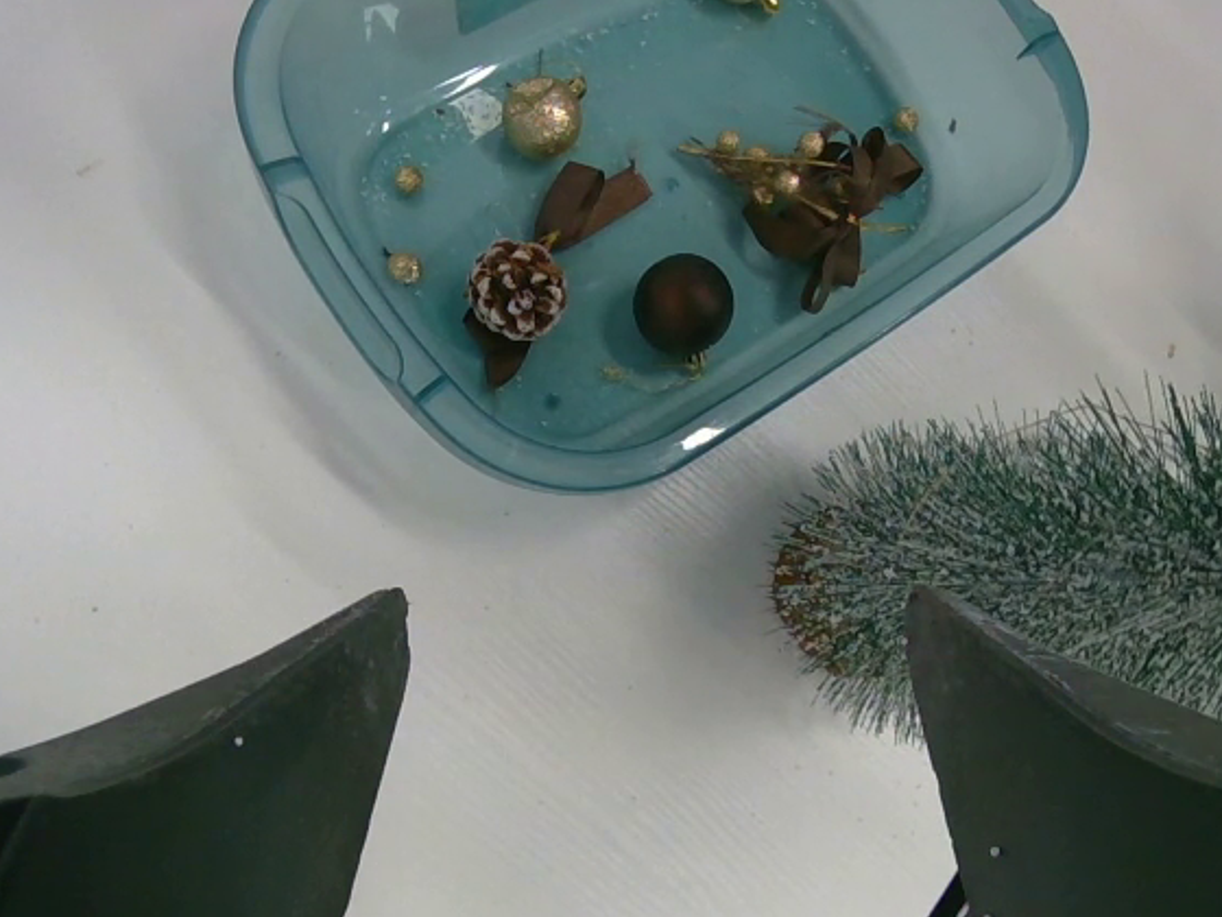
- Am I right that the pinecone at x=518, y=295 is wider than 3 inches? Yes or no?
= No.
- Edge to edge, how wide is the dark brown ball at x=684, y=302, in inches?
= 1.8
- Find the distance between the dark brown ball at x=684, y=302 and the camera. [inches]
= 15.3
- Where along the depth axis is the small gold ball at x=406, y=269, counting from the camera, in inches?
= 15.4
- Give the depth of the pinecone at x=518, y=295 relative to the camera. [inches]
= 14.7
